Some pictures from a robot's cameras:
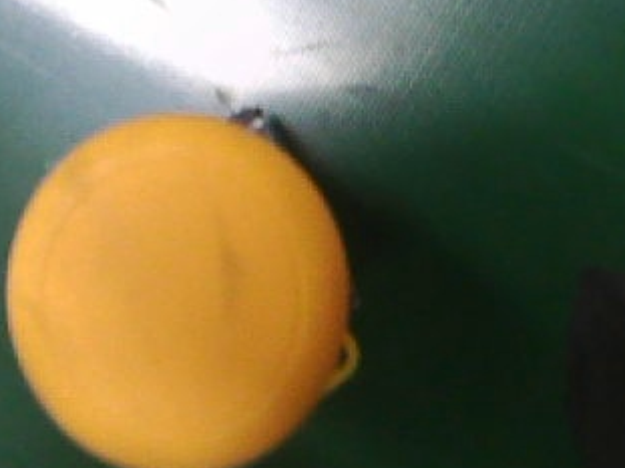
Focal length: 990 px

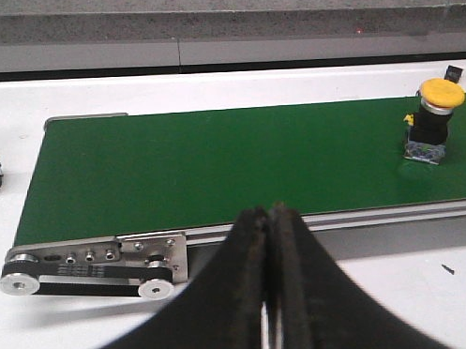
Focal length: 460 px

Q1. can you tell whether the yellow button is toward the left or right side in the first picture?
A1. left

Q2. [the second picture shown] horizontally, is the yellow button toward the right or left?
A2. right

